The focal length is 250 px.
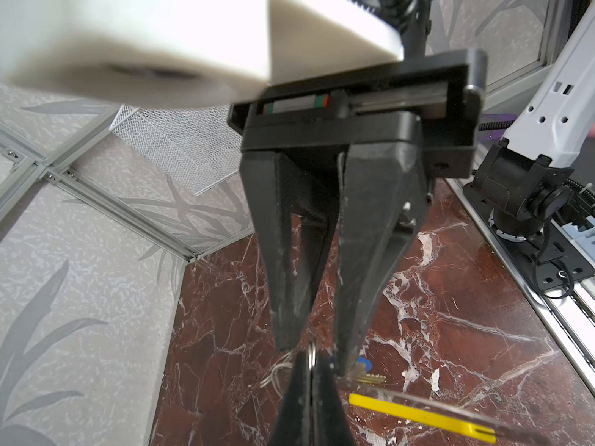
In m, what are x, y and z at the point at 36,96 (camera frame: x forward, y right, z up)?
(0.497, -0.475, 0.218)

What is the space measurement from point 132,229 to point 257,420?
549 mm

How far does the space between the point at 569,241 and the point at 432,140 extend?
0.409m

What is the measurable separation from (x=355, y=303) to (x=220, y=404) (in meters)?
0.518

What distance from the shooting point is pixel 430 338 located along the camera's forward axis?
0.365 m

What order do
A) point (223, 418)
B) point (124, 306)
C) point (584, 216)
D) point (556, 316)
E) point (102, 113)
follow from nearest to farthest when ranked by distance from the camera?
point (556, 316) → point (584, 216) → point (223, 418) → point (102, 113) → point (124, 306)

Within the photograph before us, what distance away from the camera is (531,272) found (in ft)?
1.097

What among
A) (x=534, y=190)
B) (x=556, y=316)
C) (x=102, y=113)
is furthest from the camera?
(x=102, y=113)

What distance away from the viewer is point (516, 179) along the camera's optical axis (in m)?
0.278

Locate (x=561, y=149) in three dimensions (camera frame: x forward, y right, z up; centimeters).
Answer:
(24.4, 27.2, 7.1)

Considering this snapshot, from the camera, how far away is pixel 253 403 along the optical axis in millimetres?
454

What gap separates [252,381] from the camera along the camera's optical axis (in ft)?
1.566

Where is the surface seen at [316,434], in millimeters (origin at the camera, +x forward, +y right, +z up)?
(61, 5, -47)

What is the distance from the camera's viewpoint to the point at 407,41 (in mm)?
83

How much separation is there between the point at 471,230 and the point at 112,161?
748 millimetres

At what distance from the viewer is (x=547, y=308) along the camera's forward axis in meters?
0.315

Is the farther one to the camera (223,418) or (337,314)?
(223,418)

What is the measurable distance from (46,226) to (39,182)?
9.3 cm

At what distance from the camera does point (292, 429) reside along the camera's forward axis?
61 mm

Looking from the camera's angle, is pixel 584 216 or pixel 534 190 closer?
pixel 534 190

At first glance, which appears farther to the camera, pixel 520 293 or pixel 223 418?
pixel 223 418

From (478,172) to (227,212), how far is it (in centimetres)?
61.7

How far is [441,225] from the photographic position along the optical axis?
442 millimetres
